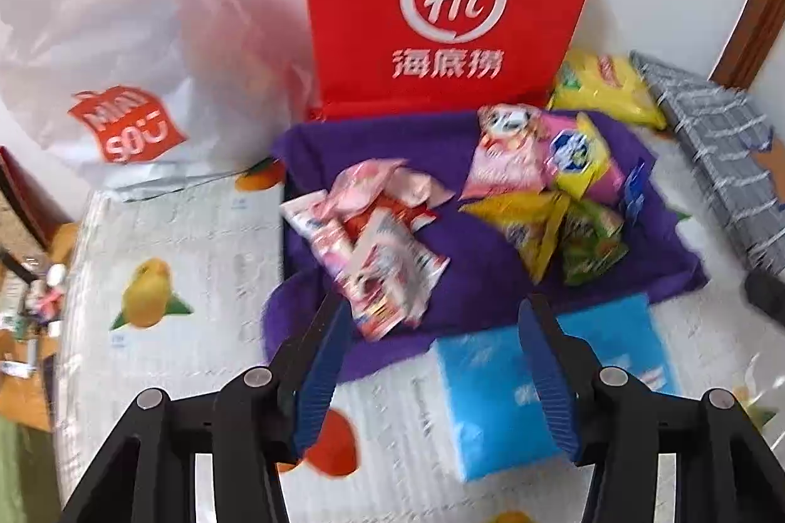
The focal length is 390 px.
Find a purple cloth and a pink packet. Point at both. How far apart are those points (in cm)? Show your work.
Purple cloth: at (481, 288), depth: about 29.1 cm
Pink packet: at (505, 163), depth: about 30.3 cm
Gap in the image plane: about 9.9 cm
Depth gap = 30.3 - 29.1 = 1.2 cm
Total distance = sqrt(gap in the image plane^2 + depth gap^2) = sqrt(9.9^2 + 1.2^2) = 10.0 cm
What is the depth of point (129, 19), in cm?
16.4
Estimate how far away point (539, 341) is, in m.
0.096
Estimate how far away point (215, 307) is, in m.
0.261
